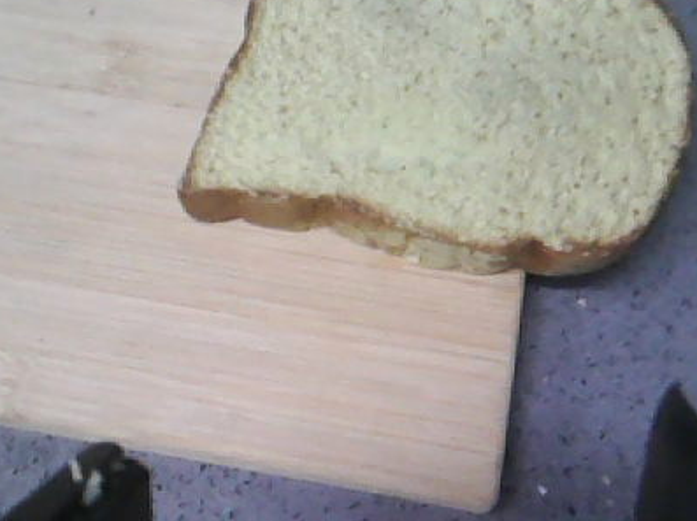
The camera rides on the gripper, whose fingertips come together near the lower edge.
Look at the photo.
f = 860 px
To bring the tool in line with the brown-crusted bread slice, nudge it right.
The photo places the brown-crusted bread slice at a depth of 26.1 cm.
